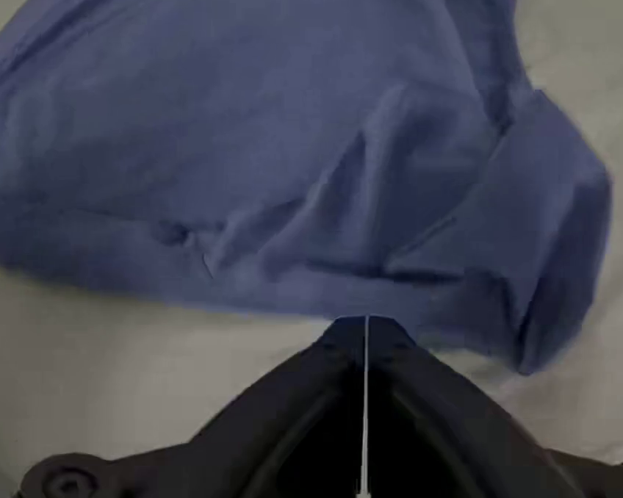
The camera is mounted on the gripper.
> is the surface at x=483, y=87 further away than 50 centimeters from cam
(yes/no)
No.
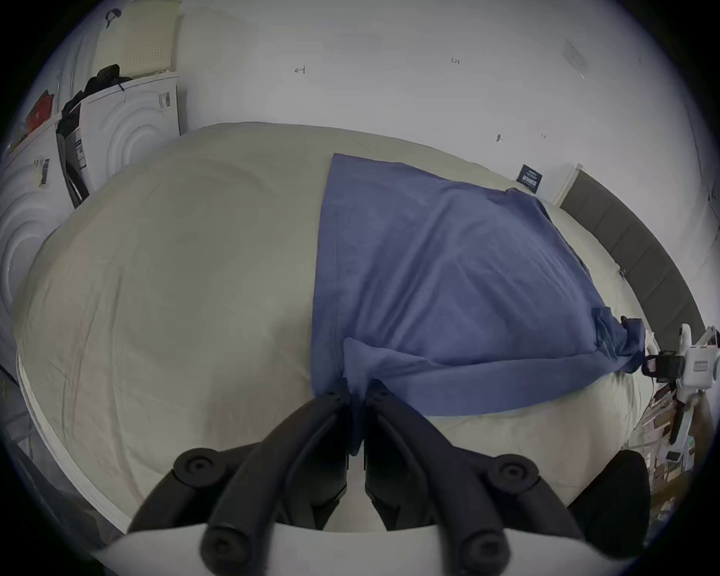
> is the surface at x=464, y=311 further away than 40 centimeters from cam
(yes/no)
No.
